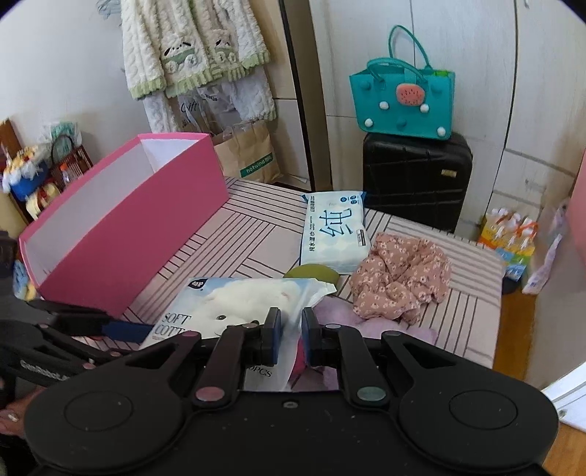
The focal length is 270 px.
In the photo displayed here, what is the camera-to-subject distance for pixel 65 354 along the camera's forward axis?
10.3cm

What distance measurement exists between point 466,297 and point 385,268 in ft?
0.320

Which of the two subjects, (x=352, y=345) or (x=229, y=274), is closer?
(x=352, y=345)

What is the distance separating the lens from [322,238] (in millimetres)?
301

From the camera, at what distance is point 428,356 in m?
0.073

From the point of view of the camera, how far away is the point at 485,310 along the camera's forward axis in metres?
0.218

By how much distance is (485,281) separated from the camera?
239 mm

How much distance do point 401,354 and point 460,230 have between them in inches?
47.51

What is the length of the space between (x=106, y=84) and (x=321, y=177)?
4.207ft

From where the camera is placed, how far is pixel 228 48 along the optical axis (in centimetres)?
82.4

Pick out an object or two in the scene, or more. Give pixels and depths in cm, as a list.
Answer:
- black suitcase [415,178]: 75.0 cm
- tissue pack [234,304]: 17.7 cm
- striped pink bedcover [255,233]: 34.2 cm
- teal felt handbag [402,106]: 65.1 cm

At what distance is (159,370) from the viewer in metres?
0.062

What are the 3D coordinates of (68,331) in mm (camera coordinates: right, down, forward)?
(-181, 63, 161)

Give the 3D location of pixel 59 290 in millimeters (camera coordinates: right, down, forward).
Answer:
(-231, 35, 199)

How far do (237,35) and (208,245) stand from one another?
0.973 metres

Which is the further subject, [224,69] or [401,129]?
[224,69]

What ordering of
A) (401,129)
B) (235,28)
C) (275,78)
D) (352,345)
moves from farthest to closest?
(275,78)
(235,28)
(401,129)
(352,345)

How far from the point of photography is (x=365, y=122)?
29.64 inches
